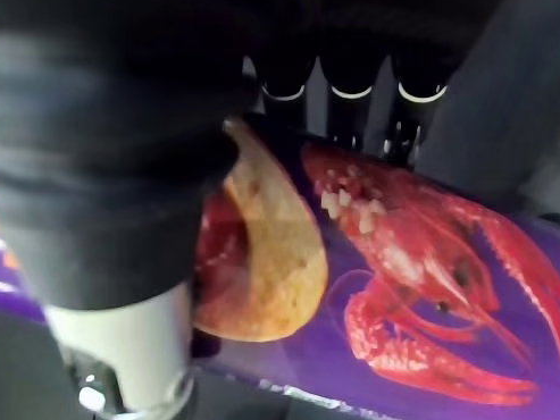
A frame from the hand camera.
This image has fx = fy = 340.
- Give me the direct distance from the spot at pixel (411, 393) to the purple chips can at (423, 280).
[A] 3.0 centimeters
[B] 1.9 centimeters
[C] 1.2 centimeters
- A
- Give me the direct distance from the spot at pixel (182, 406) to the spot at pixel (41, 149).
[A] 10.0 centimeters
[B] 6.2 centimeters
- B
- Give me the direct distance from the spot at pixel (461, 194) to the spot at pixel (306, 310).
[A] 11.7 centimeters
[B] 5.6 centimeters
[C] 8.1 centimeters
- B
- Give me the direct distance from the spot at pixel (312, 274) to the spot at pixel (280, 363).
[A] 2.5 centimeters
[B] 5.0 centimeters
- A
